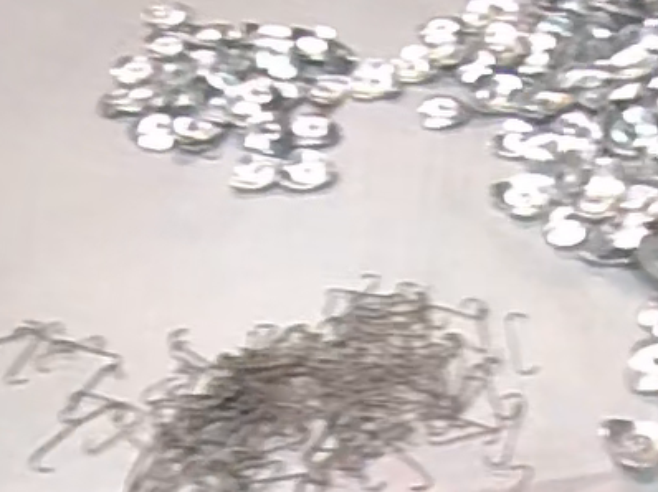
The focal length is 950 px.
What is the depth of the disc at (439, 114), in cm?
66.9
